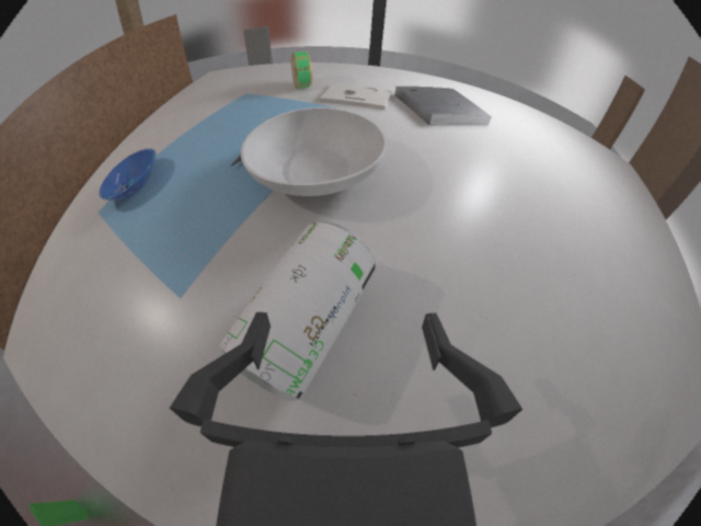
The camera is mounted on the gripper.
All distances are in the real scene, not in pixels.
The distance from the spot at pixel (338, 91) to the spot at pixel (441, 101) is 204 mm.
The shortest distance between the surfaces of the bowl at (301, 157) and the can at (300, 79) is 186 mm.
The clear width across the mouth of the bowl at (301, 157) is 165 mm.
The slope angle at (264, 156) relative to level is 41 deg.
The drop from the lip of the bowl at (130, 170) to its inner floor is 28 mm.
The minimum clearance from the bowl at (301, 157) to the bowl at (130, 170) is 164 mm.
